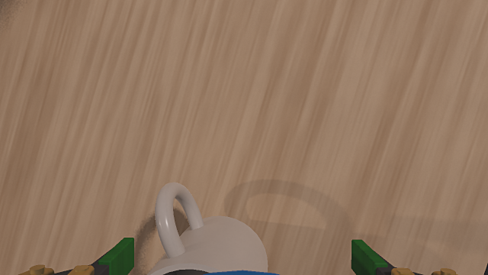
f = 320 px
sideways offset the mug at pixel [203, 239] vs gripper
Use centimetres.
2.4 to the left
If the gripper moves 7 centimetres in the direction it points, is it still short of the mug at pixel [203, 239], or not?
No.
